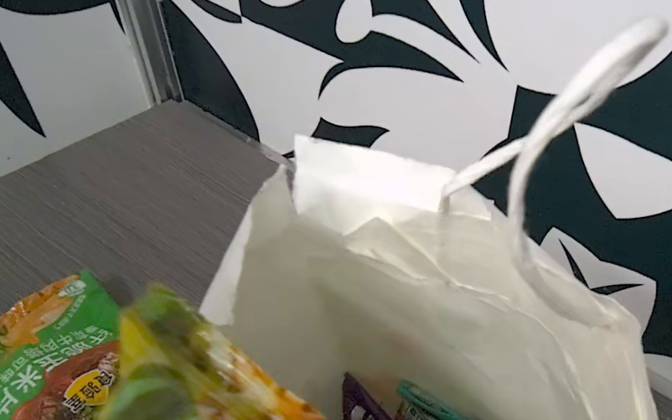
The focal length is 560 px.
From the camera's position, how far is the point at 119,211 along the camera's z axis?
2.108ft

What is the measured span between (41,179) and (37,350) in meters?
0.25

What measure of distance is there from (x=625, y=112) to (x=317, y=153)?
0.960ft

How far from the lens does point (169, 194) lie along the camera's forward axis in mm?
661

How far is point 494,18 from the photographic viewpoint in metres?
0.46

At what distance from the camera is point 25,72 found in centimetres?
74.7

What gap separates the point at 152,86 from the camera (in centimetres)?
83.2

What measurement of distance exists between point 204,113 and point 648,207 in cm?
57.6

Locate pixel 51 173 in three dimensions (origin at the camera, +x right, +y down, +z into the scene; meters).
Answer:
(-0.276, -0.025, 0.692)

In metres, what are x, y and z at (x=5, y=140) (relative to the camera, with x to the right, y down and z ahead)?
(-0.342, -0.060, 0.755)

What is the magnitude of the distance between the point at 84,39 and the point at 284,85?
24.0 cm

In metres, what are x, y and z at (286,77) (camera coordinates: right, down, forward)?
(-0.043, -0.128, 0.679)

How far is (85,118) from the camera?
31.72 inches

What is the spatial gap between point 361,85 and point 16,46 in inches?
14.58

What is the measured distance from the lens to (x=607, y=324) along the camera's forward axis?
17.0cm

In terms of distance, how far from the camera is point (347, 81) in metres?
0.61

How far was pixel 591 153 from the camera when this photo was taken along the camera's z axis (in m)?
0.44
